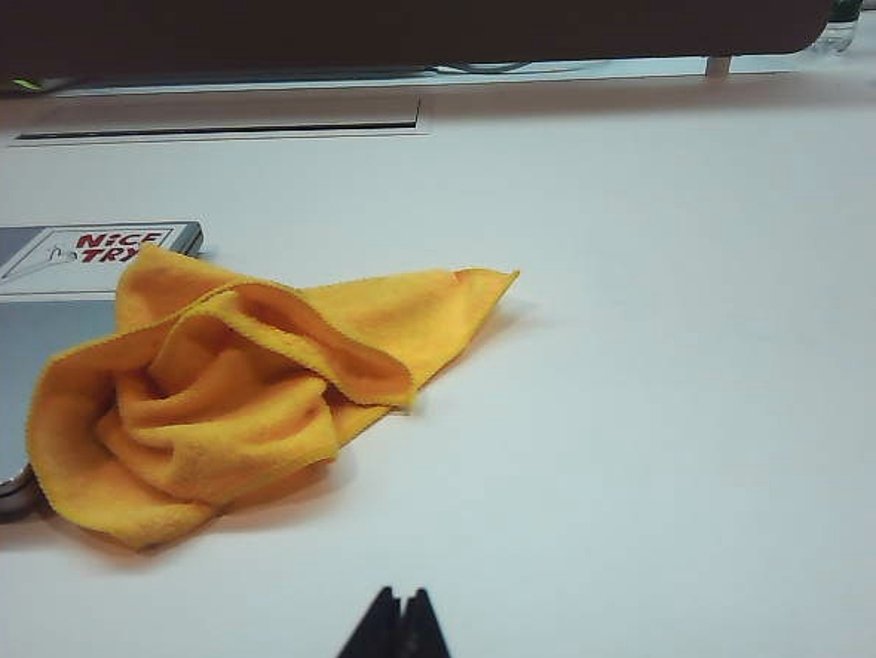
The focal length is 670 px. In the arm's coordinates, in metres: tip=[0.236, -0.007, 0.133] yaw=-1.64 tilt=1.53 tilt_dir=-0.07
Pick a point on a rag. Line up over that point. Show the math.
Rag: at (239, 389)
Spot straight below the gripper: below the image
Gap right in the image ~ -0.093 m
Gap up in the image ~ 0.169 m
Image right, in the arm's axes = (cos(yaw), sin(yaw)) = (cos(-1.64), sin(-1.64)) = (-0.069, -0.998)
Image up, in the arm's axes = (-sin(yaw), cos(yaw)) = (0.998, -0.069)
Move = gap right * image right + gap up * image up = -0.093 * (-0.069, -0.998) + 0.169 * (0.998, -0.069) = (0.175, 0.081) m
Goal = tip + move = (0.236, -0.007) + (0.175, 0.081) = (0.411, 0.074) m
Distance to move = sqrt(0.175**2 + 0.081**2) = 0.193 m
Lined up to begin with (within 0.02 m)? 0.193 >= 0.02, so no
